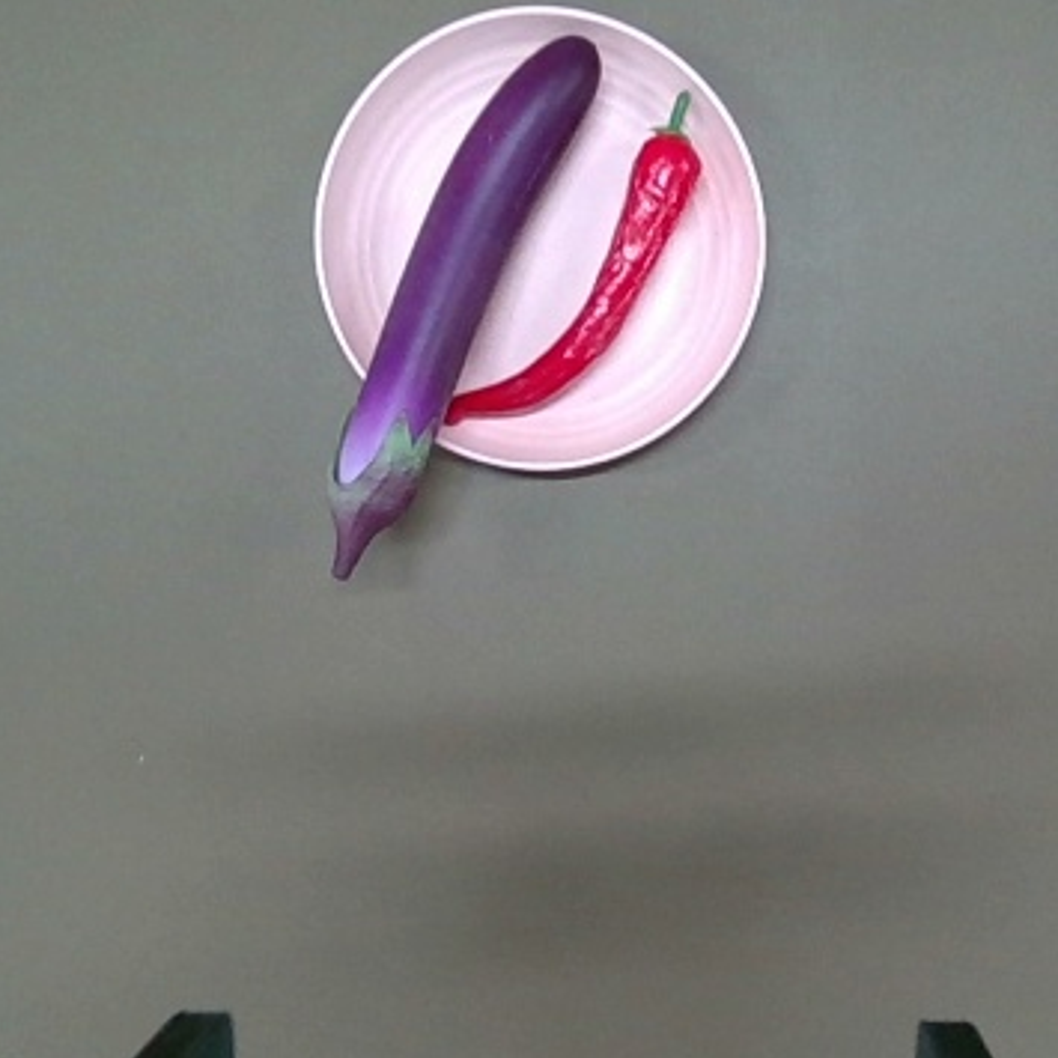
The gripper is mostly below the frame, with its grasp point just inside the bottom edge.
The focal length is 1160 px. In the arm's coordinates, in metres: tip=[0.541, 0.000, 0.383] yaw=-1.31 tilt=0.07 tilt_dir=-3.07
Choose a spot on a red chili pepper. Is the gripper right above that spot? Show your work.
Red chili pepper: pixel (666, 168)
Where the gripper would land: (642, 607)
Offset right in the picture ≈ 0.013 m
Offset up in the picture ≈ 0.196 m
Picture right, in the arm's axes = (cos(yaw), sin(yaw)) = (cos(-1.31), sin(-1.31)) = (0.258, -0.966)
Picture up, in the arm's axes = (-sin(yaw), cos(yaw)) = (0.966, 0.258)
Move = offset right · picture right + offset up · picture up = 0.013 · (0.258, -0.966) + 0.196 · (0.966, 0.258) = (0.193, 0.038) m
Target = tip + move = (0.541, 0.000) + (0.193, 0.038) = (0.734, 0.038) m
Distance to move = √(0.193² + 0.038²) = 0.197 m
Lined up (within 0.02 m)? 0.197 ≥ 0.02, so no
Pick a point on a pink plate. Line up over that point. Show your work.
Pink plate: pixel (400, 132)
Where the gripper would land: (642, 607)
Offset right in the picture ≈ -0.103 m
Offset up in the picture ≈ 0.215 m
Picture right, in the arm's axes = (cos(yaw), sin(yaw)) = (cos(-1.31), sin(-1.31)) = (0.258, -0.966)
Picture up, in the arm's axes = (-sin(yaw), cos(yaw)) = (0.966, 0.258)
Move = offset right · picture right + offset up · picture up = -0.103 · (0.258, -0.966) + 0.215 · (0.966, 0.258) = (0.181, 0.155) m
Target = tip + move = (0.541, 0.000) + (0.181, 0.155) = (0.722, 0.155) m
Distance to move = √(0.181² + 0.155²) = 0.238 m
Lined up before moving (within 0.02 m)? 0.238 ≥ 0.02, so no
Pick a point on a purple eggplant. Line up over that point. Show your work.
Purple eggplant: pixel (520, 132)
Where the gripper would land: (642, 607)
Offset right in the picture ≈ -0.048 m
Offset up in the picture ≈ 0.208 m
Picture right, in the arm's axes = (cos(yaw), sin(yaw)) = (cos(-1.31), sin(-1.31)) = (0.258, -0.966)
Picture up, in the arm's axes = (-sin(yaw), cos(yaw)) = (0.966, 0.258)
Move = offset right · picture right + offset up · picture up = -0.048 · (0.258, -0.966) + 0.208 · (0.966, 0.258) = (0.189, 0.100) m
Target = tip + move = (0.541, 0.000) + (0.189, 0.100) = (0.730, 0.100) m
Distance to move = √(0.189² + 0.100²) = 0.214 m
Lined up before moving (within 0.02 m)? 0.214 ≥ 0.02, so no
